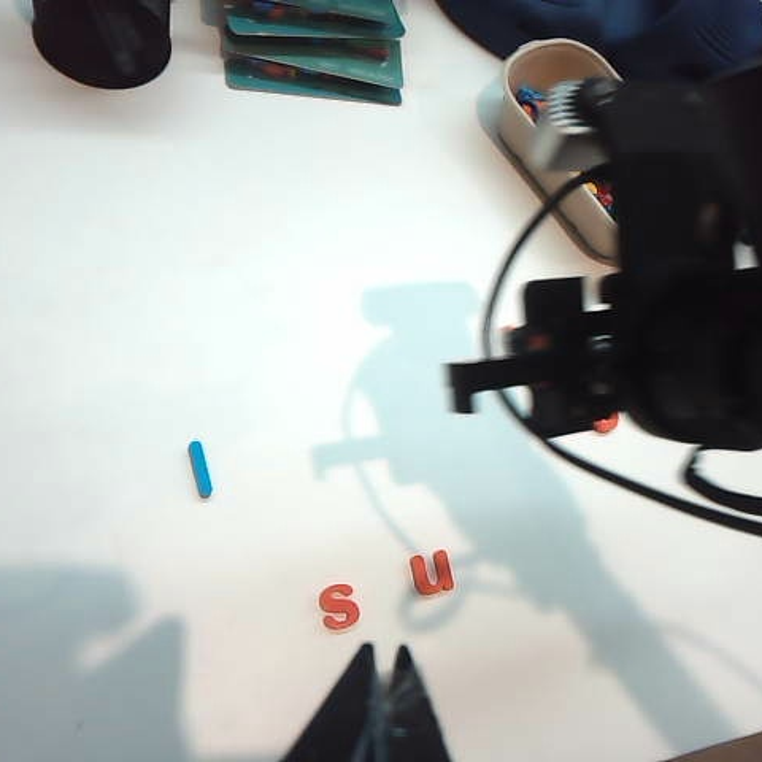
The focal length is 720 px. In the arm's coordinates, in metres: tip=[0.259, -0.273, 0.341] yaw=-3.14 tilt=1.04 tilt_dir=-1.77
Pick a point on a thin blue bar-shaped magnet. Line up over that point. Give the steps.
Thin blue bar-shaped magnet: pixel (202, 475)
Going straight down, the gripper lands at: (216, 741)
Error right in the image ≈ -0.032 m
Error up in the image ≈ 0.128 m
Image right, in the arm's axes = (cos(yaw), sin(yaw)) = (cos(-3.14), sin(-3.14)) = (-1.000, -0.002)
Image up, in the arm's axes = (-sin(yaw), cos(yaw)) = (0.002, -1.000)
Move = error right · image right + error up · image up = -0.032 · (-1.000, -0.002) + 0.128 · (0.002, -1.000) = (0.032, -0.128) m
Goal = tip + move = (0.259, -0.273) + (0.032, -0.128) = (0.291, -0.401) m
Distance to move = √(0.032² + (-0.128)²) = 0.132 m
Lined up to begin with (within 0.02 m)? 0.132 ≥ 0.02, so no
